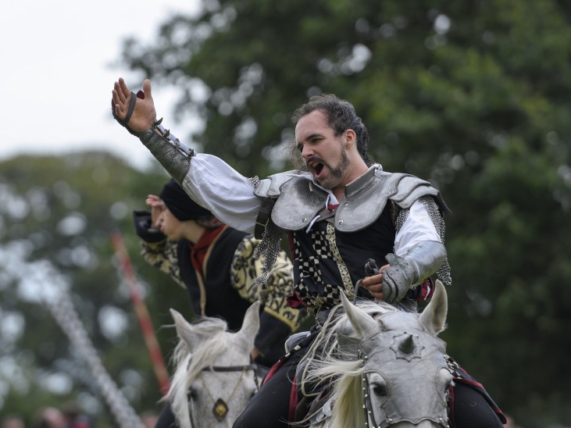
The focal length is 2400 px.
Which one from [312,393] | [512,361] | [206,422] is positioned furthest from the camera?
[512,361]

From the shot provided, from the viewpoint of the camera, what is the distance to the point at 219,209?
1202cm

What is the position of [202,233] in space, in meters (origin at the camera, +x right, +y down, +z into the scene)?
(-0.54, 0.13, 15.70)

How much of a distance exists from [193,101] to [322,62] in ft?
14.9

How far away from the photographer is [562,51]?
116ft

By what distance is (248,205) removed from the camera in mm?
11984

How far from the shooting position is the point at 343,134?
11602 millimetres

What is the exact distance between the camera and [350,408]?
9.69 metres

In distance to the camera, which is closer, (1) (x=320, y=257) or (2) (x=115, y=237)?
(1) (x=320, y=257)

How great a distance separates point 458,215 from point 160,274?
6.60 m

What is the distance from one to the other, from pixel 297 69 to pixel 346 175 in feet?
98.2

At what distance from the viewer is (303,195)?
11.5 metres

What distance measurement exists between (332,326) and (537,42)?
83.6 ft

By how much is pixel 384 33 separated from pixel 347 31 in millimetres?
654

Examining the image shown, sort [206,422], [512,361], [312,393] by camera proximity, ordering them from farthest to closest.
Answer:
[512,361] → [206,422] → [312,393]

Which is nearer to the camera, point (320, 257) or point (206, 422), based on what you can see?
point (320, 257)

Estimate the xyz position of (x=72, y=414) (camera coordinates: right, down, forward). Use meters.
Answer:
(-2.58, 2.42, 29.00)

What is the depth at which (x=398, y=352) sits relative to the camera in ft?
30.3

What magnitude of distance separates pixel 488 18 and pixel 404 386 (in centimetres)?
2927

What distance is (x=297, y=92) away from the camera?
4169 cm

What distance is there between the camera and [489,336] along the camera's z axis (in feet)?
117

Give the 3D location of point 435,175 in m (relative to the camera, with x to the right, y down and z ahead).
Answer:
(2.22, -0.57, 35.50)

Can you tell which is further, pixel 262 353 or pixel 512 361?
pixel 512 361
